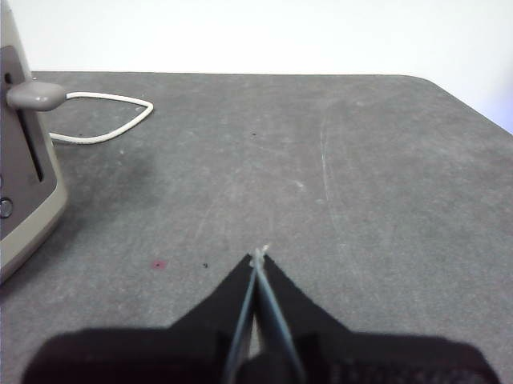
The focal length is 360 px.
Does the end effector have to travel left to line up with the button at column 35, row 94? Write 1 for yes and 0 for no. 1
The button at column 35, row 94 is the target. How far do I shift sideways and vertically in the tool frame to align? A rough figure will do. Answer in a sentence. Go 14 cm to the left and 5 cm up.
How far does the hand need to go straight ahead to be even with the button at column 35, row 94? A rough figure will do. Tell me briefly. Roughly 12 cm ahead of the tips.
